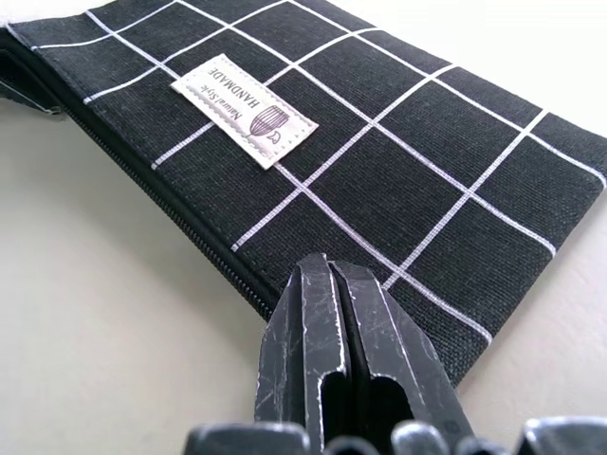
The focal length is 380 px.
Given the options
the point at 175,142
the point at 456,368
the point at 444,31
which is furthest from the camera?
the point at 444,31

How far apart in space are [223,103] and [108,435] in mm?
111

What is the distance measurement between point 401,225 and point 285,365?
0.07m

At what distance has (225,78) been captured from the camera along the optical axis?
143 mm

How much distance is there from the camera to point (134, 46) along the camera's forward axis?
15.5 cm

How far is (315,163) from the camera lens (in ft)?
0.41

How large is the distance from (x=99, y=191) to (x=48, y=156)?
36mm

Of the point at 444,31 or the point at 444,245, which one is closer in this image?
the point at 444,245

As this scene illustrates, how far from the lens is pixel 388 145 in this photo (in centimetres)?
12.9

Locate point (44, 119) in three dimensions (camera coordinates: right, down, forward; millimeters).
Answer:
(-120, -51, 174)

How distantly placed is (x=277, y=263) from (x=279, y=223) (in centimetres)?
1.4

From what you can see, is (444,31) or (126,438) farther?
(444,31)

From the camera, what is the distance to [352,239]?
0.11 meters

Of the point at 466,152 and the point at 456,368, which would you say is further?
the point at 466,152

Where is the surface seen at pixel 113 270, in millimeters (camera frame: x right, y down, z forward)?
(-65, 15, 130)

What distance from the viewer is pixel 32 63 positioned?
150 millimetres

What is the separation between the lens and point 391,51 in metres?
0.16

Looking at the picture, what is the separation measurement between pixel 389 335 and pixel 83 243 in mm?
120

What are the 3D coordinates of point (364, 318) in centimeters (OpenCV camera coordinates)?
(1.2, 1.6, 6.7)

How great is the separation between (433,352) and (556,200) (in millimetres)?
88

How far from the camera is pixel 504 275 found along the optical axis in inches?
4.14

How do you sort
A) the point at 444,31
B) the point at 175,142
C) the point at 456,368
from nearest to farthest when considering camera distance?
the point at 456,368, the point at 175,142, the point at 444,31

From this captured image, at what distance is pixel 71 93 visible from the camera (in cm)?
14.0
